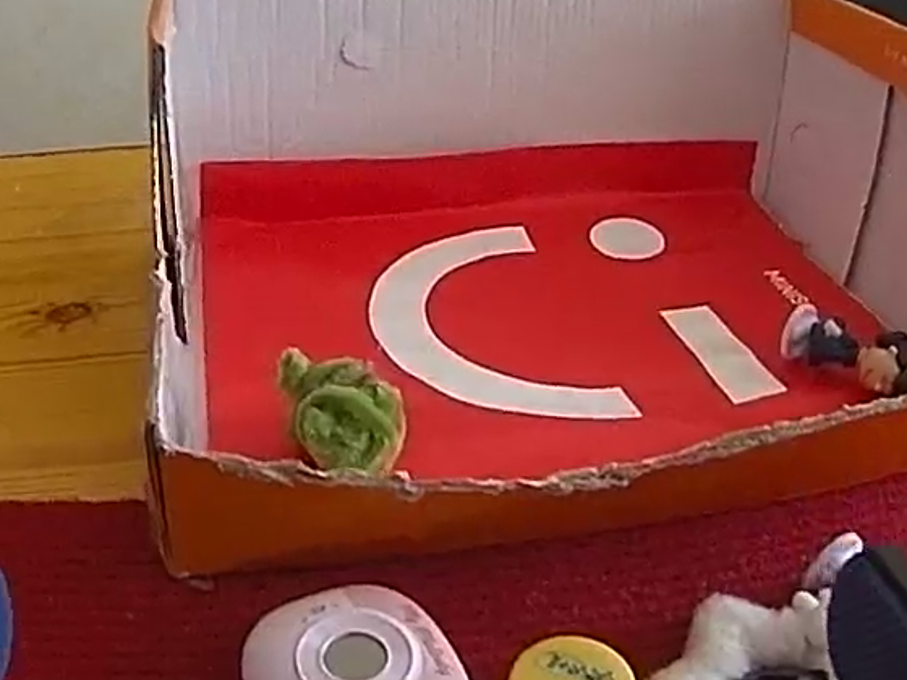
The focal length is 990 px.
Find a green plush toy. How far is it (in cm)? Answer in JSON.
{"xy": [347, 421], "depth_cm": 26.1}
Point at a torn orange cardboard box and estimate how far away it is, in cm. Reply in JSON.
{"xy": [562, 203], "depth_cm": 44.7}
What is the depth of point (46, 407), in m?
0.32
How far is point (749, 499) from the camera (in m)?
0.28
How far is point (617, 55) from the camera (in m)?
0.43
